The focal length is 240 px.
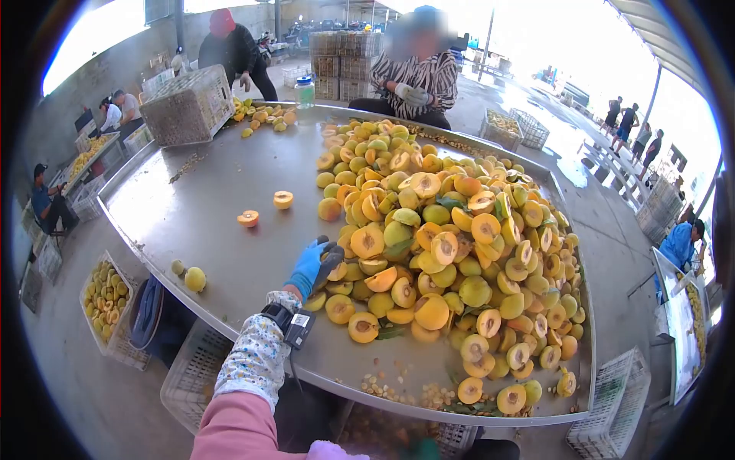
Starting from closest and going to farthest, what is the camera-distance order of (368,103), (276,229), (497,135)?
(276,229) < (368,103) < (497,135)

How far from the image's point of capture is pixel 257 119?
3.494ft

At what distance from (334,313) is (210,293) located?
0.349 metres

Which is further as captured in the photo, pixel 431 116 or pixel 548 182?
pixel 431 116

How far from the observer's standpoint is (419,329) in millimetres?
439

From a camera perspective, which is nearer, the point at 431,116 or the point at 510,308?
the point at 510,308

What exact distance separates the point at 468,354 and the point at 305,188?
0.671 meters

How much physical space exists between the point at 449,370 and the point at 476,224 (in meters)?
0.312

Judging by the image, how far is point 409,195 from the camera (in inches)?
20.67

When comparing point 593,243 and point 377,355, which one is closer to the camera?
point 377,355

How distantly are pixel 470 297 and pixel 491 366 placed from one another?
16.5 centimetres

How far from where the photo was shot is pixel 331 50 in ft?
6.013

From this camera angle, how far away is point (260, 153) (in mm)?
880

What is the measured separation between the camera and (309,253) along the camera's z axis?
48.7 centimetres

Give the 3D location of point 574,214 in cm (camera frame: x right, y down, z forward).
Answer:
(173.4, -14.7, 147.5)

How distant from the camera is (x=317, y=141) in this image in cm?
102.1

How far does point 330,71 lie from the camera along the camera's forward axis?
2057mm

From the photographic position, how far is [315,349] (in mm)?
448

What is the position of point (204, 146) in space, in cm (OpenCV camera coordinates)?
(-84.3, -42.5, 90.5)

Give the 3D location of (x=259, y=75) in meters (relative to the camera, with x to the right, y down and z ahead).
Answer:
(-1.090, -1.499, 1.716)

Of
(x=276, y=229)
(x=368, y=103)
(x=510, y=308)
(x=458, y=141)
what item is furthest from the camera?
(x=368, y=103)

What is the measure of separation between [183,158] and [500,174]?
54.83 inches

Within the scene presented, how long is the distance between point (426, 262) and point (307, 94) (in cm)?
101.0
